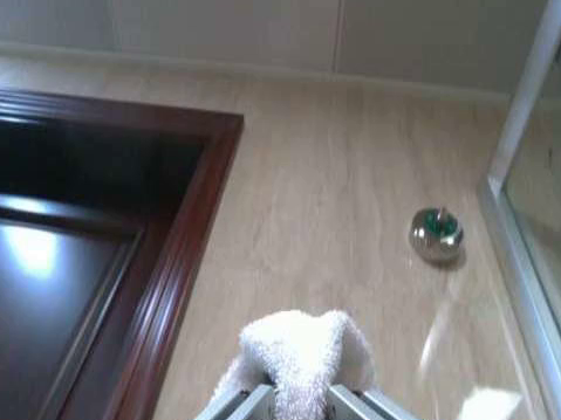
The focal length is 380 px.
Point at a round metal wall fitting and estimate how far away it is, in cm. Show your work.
Position in the image: (436, 235)
Endpoints: (409, 236), (463, 236)
Size in the image = 463 - 409 = 54 px
Actual size ≈ 9.2 cm
Depth = focal length · actual size / size in the image = 380 · 9.2 / 54 = 64.7 cm
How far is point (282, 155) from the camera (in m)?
0.851
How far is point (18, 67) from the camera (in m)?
1.081
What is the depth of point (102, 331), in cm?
68.4
